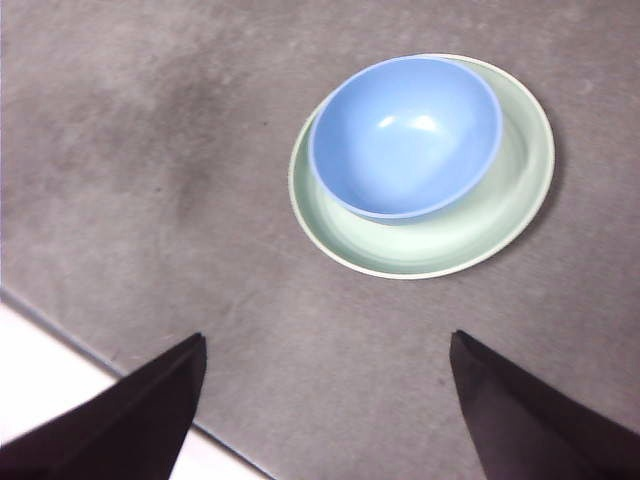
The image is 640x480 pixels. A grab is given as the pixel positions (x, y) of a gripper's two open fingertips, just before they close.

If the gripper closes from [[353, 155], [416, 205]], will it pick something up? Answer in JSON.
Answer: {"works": false, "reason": "too_narrow"}

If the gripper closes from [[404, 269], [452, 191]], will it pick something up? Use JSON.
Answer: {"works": false, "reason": "slips"}

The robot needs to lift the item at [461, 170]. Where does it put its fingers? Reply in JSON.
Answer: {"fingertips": [[434, 125], [497, 81]]}

